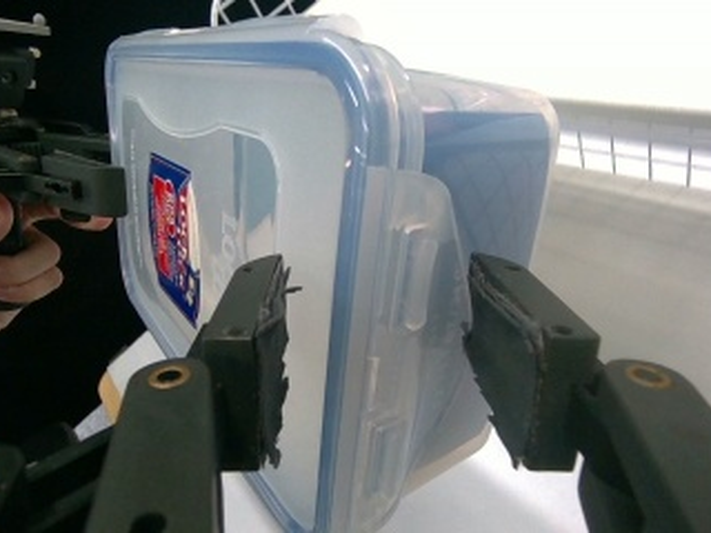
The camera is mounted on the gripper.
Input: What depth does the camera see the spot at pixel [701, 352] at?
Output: It's roughly 27.4 centimetres from the lens.
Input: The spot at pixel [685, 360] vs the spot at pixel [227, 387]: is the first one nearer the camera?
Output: No.
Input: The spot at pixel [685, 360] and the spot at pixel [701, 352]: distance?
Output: My estimate is 0.9 centimetres.
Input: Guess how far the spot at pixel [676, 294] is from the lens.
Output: 30.0 centimetres, roughly.
